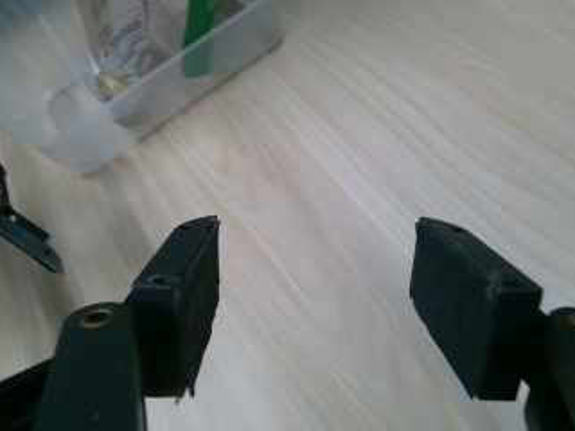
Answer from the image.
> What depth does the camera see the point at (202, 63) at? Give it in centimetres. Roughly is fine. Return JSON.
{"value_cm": 30}
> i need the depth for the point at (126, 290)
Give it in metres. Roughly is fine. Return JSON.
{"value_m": 0.26}
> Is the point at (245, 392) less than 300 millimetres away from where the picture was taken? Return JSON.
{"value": true}
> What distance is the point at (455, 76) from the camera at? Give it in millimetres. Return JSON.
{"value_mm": 283}
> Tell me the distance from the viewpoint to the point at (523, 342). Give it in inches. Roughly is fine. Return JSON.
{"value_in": 3}
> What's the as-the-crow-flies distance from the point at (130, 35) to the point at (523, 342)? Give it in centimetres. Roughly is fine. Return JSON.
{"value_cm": 32}
